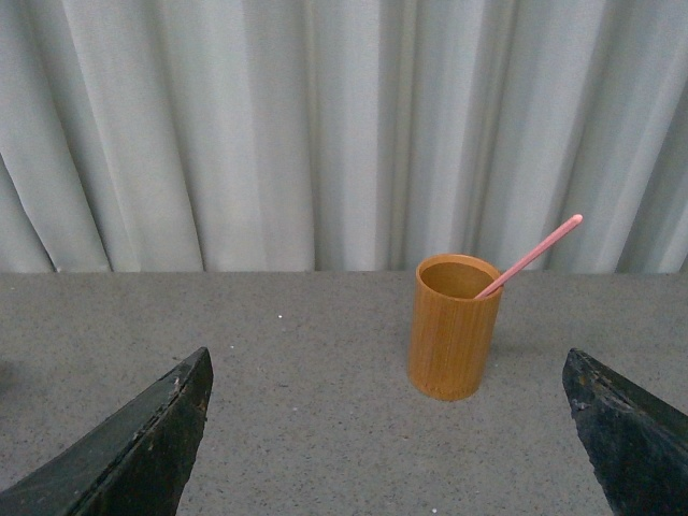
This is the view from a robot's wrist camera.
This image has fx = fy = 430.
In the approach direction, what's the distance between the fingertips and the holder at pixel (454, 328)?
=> 23.0 cm.
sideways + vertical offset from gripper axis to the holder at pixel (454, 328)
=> 9.1 cm right, 17.5 cm down.
